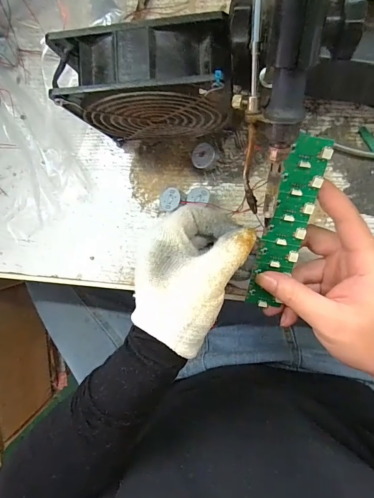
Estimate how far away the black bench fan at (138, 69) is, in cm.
26.0
